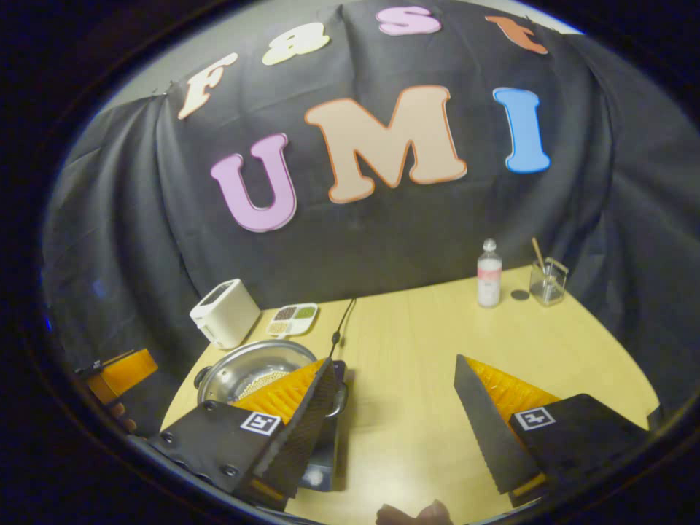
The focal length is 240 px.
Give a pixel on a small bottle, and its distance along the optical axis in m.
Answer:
(488,273), 0.469 m

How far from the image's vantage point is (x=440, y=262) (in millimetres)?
616

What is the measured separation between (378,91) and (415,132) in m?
0.15

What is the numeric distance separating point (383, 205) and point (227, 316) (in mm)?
561

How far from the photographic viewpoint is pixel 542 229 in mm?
509

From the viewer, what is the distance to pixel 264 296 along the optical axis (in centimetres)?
76.1

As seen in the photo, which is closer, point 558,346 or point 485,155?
point 558,346

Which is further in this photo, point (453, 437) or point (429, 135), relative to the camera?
point (429, 135)

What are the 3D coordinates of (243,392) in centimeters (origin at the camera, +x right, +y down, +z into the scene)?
(-24.2, 30.3, 38.6)

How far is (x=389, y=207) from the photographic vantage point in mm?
560

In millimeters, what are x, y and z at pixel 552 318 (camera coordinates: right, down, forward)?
(473, 152, 383)

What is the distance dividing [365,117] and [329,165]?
0.533 feet

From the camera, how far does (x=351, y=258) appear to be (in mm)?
644

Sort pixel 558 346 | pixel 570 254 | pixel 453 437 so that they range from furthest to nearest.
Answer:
pixel 570 254, pixel 558 346, pixel 453 437

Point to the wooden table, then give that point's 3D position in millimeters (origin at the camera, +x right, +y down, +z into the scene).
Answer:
[421,328], at (167, 181, 520)

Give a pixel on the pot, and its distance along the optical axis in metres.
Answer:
(246,368), 0.424 metres

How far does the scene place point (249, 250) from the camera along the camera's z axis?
26.66 inches

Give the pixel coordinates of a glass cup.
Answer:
[547,281]

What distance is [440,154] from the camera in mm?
472

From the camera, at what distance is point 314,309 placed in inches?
27.85

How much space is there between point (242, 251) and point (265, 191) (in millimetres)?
232
